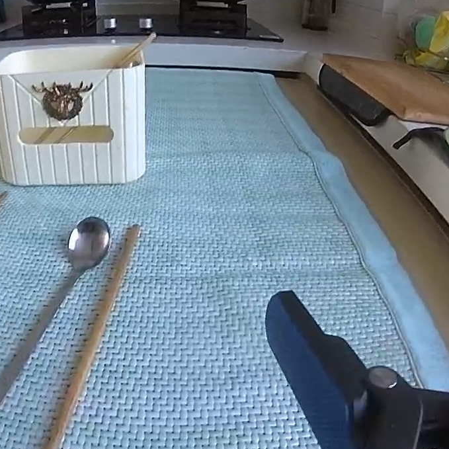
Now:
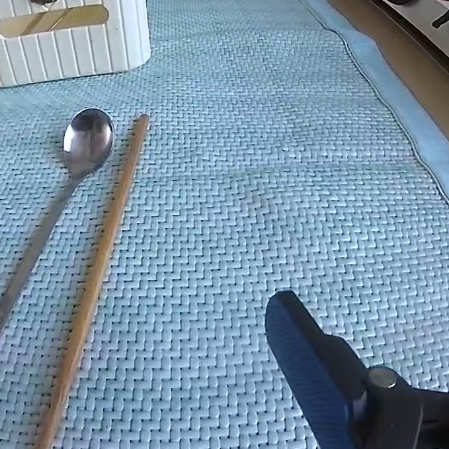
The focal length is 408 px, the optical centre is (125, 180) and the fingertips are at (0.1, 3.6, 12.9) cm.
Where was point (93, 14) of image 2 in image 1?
[100, 133]
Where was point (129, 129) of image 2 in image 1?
[122, 235]
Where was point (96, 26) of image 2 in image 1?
[102, 144]
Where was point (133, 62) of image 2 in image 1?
[129, 177]
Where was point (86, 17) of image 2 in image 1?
[94, 135]
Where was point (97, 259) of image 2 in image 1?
[92, 335]
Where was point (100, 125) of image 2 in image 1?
[99, 230]
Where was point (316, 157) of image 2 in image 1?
[274, 265]
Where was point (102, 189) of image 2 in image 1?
[98, 282]
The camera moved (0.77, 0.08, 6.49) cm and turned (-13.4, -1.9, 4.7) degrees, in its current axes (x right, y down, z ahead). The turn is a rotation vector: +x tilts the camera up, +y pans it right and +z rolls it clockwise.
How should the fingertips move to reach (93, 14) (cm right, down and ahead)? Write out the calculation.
Match in image 1: (100, 133)
Lens distortion: too large to triangulate
Depth by eye ≈ 32.1 cm
Right of the camera ≈ -2.7 cm
Down from the camera ≈ -13.9 cm
Offset = (right, down, depth) − fingertips = (-2.7, -13.9, 32.1) − (0.1, 3.6, 12.9) = (-2.8, -17.5, 19.2) cm
Between the fingers? no
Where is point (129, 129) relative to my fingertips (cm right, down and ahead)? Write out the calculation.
Match in image 1: (122, 235)
Lens distortion: small
With the camera's turn undone = (122, 235) rotated by (13.4, 1.9, -4.7) degrees = (136, 139)
Parallax in y = 139 − 129 = 10 px
Pixels from centre = 139 − 180 = -41 px
Depth = (focal length × move down − pixels from centre × move ahead) ÷ parallax = (408 × 0.08 − (-41) × 6.49) ÷ 10 = (32.64 − (-266.09)) ÷ 10 = 298.73 ÷ 10 = 29.9 cm
Right of the camera = (x − centre x) × depth ÷ focal length = (129 − 125) × 29.9 ÷ 408 = 0.3 cm
Down from the camera = (y − centre y) × depth ÷ focal length = (129 − 180) × 29.9 ÷ 408 = -3.7 cm
Offset = (right, down, depth) − fingertips = (0.3, -3.7, 29.9) − (0.1, 3.6, 12.9) = (0.2, -7.3, 17.0) cm
Between the fingers? no
